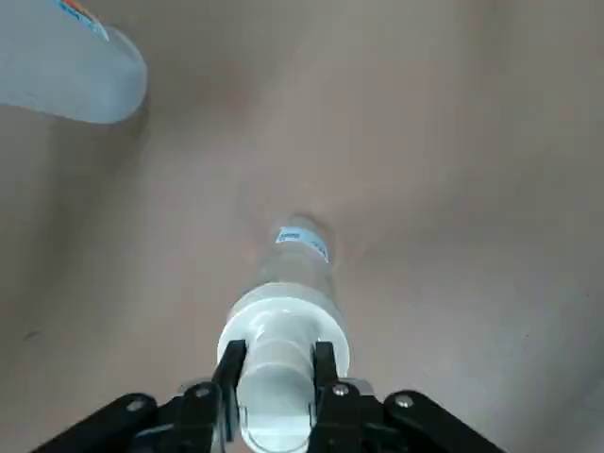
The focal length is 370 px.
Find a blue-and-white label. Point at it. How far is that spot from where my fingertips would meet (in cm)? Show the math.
Where the fingertips would meet: pixel (283, 356), depth ~ 15.6 cm
Blue-and-white label: pixel (290, 233), depth ~ 30.8 cm
Forward = object depth - fingertip depth = 30.8 - 15.6 = 15.2 cm
Right of the fingertips ~ -0.2 cm
Down from the fingertips ~ -5.0 cm
Total distance = sqrt(forward**2 + right**2 + down**2) = sqrt(15.2**2 + (-0.2)**2 + (-5.0)**2) = 16.0 cm
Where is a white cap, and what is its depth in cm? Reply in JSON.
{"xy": [281, 318], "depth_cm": 15.3}
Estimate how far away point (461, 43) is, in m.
0.355
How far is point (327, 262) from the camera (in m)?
0.281
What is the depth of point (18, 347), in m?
0.388
